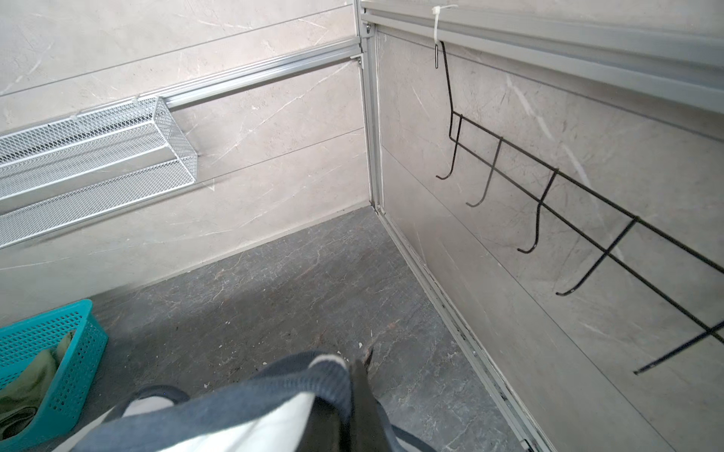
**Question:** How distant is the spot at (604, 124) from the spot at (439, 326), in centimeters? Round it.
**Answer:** 42 cm

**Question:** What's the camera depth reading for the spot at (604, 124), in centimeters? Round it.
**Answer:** 22 cm

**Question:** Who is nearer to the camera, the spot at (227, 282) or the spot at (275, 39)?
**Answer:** The spot at (275, 39)

